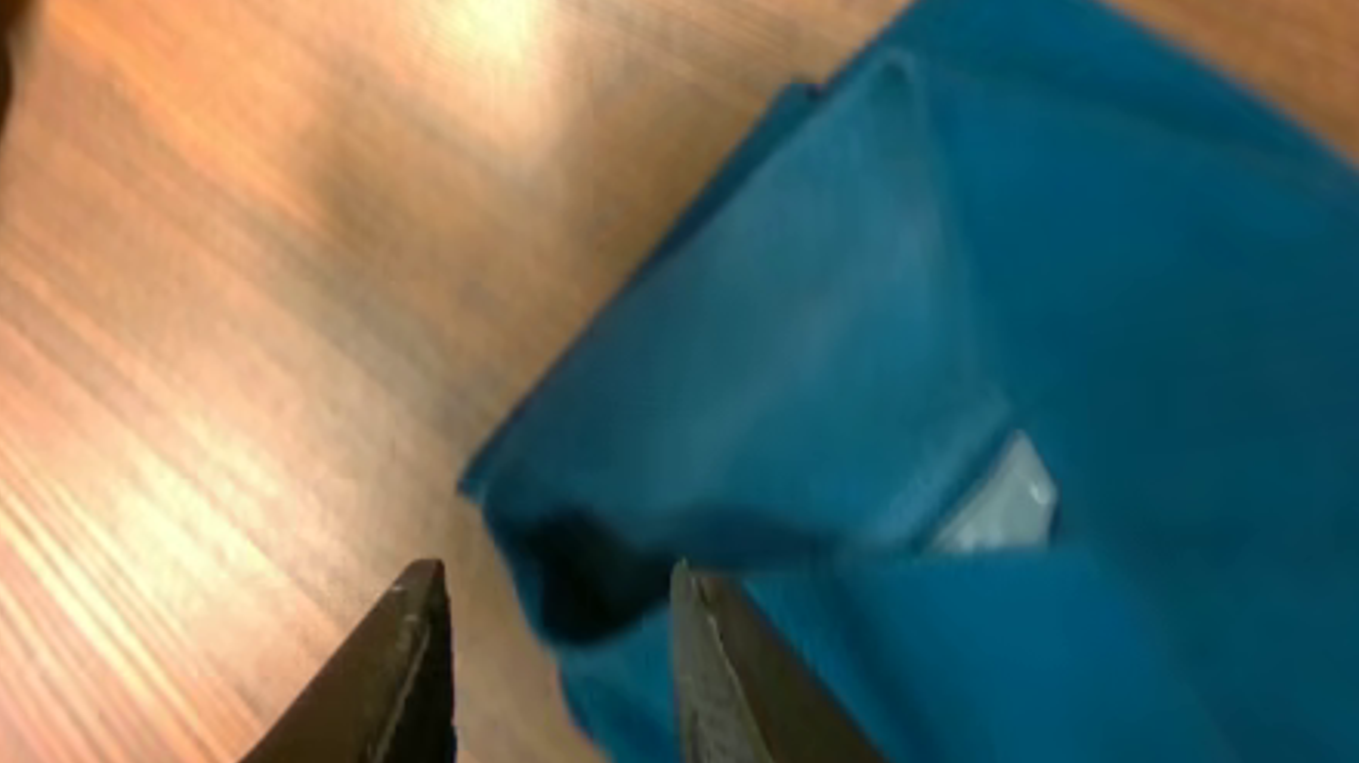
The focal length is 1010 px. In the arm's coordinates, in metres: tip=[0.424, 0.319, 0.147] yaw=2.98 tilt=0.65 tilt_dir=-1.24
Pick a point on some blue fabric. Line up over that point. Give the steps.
Blue fabric: pixel (1014, 239)
Going straight down, the gripper lands at: (795, 475)
Gap right in the picture ≈ 0.048 m
Gap up in the picture ≈ 0.050 m
Picture right, in the arm's axes = (cos(yaw), sin(yaw)) = (cos(2.98), sin(2.98)) = (-0.987, 0.161)
Picture up, in the arm's axes = (-sin(yaw), cos(yaw)) = (-0.161, -0.987)
Move = gap right × picture right + gap up × picture up = 0.048 × (-0.987, 0.161) + 0.050 × (-0.161, -0.987) = (-0.055, -0.042) m
Target = tip + move = (0.424, 0.319) + (-0.055, -0.042) = (0.369, 0.277) m
Distance to move = √((-0.055)² + (-0.042)²) = 0.069 m
Lined up before the move (within 0.02 m)? 0.069 ≥ 0.02, so no
